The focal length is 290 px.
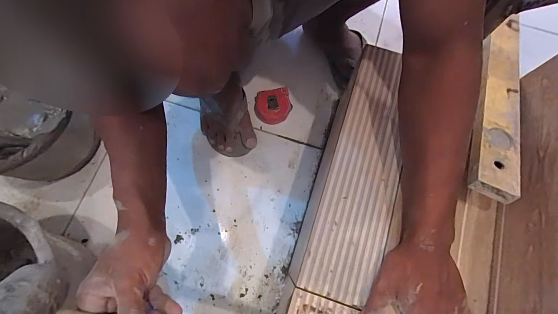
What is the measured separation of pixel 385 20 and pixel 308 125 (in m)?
0.36

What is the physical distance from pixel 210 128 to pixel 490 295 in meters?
0.54

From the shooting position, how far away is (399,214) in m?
0.40

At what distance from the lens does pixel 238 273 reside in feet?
1.81

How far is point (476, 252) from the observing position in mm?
391

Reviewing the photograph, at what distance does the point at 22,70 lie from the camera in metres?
0.44

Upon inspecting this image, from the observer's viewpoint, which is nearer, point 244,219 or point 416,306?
point 416,306

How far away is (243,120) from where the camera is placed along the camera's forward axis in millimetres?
608

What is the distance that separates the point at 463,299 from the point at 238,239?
378 millimetres

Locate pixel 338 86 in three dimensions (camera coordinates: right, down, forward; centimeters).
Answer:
(14.0, -16.4, 66.6)

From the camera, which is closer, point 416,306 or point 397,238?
point 416,306

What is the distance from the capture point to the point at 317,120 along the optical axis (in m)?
0.66

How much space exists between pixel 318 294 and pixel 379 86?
0.33 m

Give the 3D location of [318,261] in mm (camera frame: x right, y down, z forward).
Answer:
(52, 139, 378)

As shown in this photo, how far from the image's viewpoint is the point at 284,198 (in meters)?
0.60

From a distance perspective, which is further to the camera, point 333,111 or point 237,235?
point 333,111

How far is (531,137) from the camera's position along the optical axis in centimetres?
38.7

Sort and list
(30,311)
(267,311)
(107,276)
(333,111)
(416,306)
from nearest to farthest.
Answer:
(30,311) < (107,276) < (416,306) < (267,311) < (333,111)

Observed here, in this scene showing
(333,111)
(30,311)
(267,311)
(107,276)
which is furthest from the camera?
(333,111)

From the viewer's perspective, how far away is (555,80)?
0.38 metres

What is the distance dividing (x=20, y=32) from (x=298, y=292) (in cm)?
57.3

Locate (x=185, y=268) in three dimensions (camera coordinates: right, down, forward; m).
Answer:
(-0.180, 0.215, 0.549)

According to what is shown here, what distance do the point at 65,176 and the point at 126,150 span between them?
0.34 m
